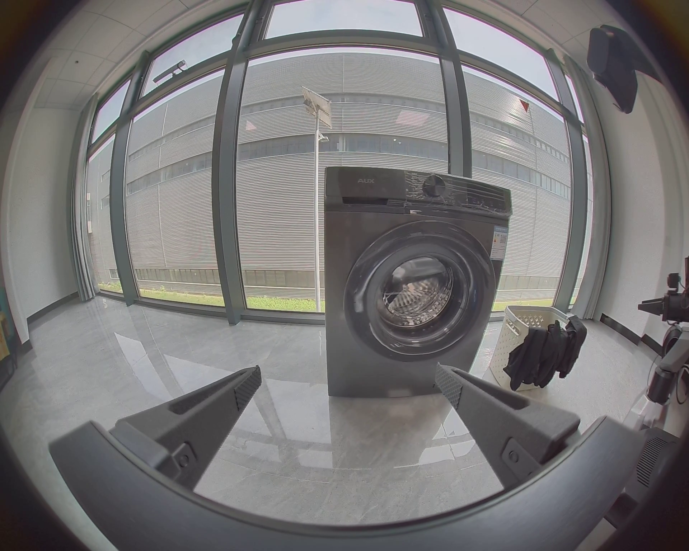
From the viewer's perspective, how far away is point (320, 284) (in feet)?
4.10

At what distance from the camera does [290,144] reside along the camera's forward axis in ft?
3.27

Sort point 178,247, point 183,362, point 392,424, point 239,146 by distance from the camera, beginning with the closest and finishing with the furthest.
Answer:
point 392,424, point 183,362, point 239,146, point 178,247

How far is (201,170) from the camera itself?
1031 millimetres

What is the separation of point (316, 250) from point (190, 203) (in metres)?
1.05

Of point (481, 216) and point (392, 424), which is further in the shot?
point (392, 424)

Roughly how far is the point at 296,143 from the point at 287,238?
611 millimetres

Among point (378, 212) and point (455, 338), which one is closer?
point (378, 212)

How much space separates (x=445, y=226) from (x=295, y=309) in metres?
1.12

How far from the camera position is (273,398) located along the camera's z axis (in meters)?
0.67

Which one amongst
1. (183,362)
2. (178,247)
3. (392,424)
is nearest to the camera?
(392,424)

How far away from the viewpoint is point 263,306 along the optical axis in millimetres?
1321

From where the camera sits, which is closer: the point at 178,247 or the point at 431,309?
the point at 431,309

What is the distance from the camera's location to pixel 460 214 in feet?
1.51

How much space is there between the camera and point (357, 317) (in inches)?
20.83

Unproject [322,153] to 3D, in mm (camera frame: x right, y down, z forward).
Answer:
(-128, -743, 1009)

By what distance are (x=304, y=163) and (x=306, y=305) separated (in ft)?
3.09

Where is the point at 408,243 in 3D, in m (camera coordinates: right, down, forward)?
(0.175, -0.087, 0.483)

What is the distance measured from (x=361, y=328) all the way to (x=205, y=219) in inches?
52.64

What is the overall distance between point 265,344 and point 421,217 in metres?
1.04

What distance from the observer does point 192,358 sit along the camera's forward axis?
81.8 cm

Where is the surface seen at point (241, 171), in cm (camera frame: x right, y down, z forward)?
(-68.0, -69.4, 105.0)

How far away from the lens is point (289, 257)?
1.20 metres
